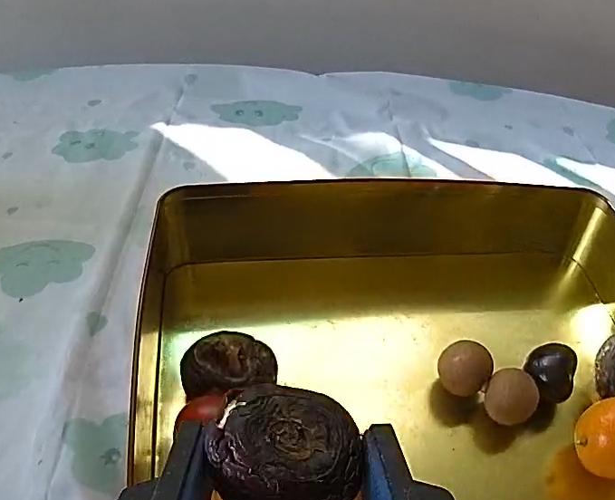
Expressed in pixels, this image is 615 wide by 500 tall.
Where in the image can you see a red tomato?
[202,407]

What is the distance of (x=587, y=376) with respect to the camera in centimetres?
24.4

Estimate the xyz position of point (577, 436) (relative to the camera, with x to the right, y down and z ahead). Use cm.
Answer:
(11.2, 7.4, 20.2)

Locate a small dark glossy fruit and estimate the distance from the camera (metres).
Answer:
[550,370], 0.221 metres

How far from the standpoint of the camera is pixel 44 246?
288mm

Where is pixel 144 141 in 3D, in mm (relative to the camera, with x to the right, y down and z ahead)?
(-114, -78, 377)

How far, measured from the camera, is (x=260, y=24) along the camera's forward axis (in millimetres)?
577

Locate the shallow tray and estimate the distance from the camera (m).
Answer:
(371, 222), 0.280 m

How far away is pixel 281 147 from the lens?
381mm

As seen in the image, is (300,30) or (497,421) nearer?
(497,421)

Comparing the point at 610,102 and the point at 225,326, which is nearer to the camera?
the point at 225,326

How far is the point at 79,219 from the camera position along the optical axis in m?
0.31

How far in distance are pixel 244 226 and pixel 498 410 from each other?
14.5 centimetres

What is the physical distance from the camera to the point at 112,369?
0.753 ft

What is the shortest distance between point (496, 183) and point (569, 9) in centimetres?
42.2

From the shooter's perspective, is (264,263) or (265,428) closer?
(265,428)

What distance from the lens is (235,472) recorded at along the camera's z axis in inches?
4.01

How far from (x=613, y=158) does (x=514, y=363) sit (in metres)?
0.27

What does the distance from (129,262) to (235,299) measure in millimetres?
63

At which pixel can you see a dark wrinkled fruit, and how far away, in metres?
(285, 463), 0.102 metres

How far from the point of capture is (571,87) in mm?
608
